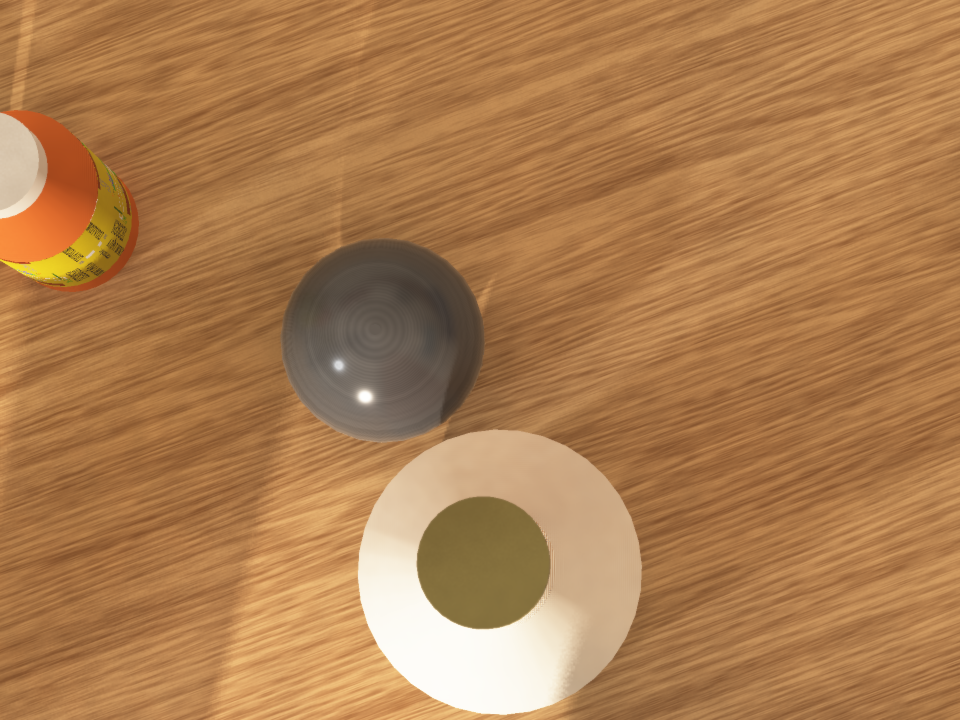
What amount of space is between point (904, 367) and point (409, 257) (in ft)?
0.573

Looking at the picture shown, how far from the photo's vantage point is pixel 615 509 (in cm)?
71.9

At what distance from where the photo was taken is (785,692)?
904 millimetres

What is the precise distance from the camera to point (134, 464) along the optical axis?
3.016 feet

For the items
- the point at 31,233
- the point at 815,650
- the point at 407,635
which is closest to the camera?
the point at 407,635

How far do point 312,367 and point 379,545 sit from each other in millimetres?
158

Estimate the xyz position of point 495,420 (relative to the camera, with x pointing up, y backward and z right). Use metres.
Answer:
(-0.020, -0.916, 0.005)

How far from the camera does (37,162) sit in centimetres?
79.7

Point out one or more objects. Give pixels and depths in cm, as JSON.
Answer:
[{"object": "ball", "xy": [382, 340], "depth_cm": 85.3}]

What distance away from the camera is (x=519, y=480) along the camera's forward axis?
69.4 centimetres

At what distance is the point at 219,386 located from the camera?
0.921m

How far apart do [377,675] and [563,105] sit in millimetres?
203

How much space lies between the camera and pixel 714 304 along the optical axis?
917 mm

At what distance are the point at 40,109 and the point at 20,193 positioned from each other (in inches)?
5.57

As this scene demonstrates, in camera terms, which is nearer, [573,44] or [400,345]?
[400,345]

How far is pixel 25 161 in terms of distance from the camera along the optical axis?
2.616 feet

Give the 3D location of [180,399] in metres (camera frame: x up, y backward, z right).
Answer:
(-0.013, -0.921, -0.102)

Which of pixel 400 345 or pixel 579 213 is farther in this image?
pixel 579 213
